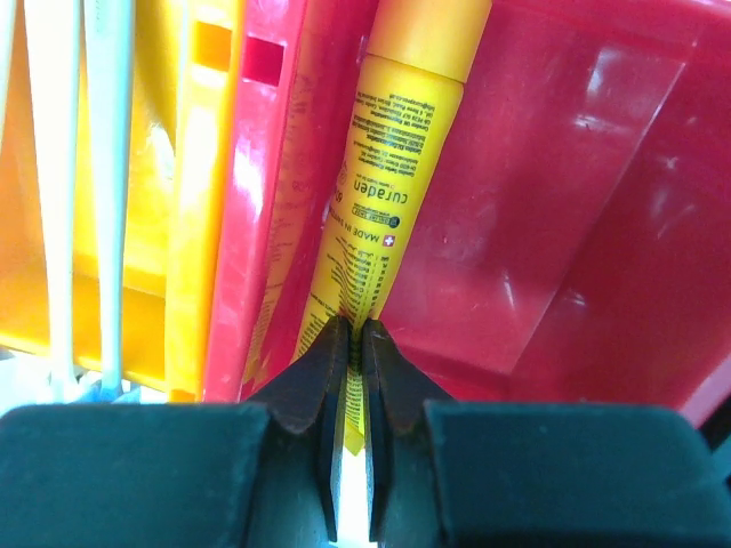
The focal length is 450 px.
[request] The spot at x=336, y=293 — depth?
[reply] 0.135 m
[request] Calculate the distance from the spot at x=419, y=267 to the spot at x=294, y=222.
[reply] 0.077 m
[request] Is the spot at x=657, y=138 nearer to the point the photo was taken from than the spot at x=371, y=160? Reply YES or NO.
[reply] NO
